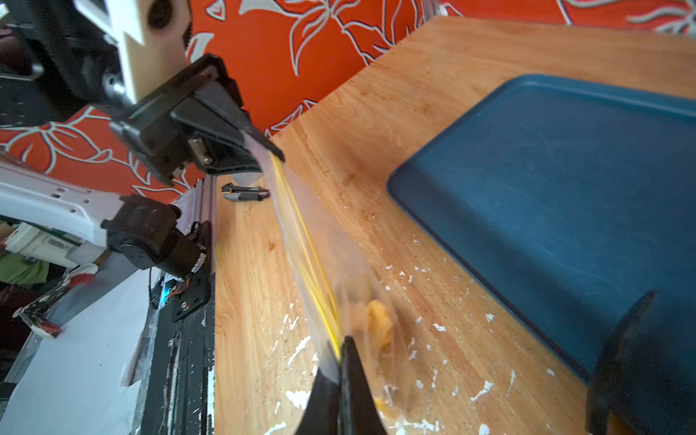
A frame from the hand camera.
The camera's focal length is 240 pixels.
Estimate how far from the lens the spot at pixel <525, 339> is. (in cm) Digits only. 20.5
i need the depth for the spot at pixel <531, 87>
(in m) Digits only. 0.353
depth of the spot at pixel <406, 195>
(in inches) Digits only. 13.5
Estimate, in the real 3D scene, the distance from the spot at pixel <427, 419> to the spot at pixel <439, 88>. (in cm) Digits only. 46.4
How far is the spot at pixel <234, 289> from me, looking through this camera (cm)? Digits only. 38.8
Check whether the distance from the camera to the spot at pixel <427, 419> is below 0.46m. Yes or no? yes
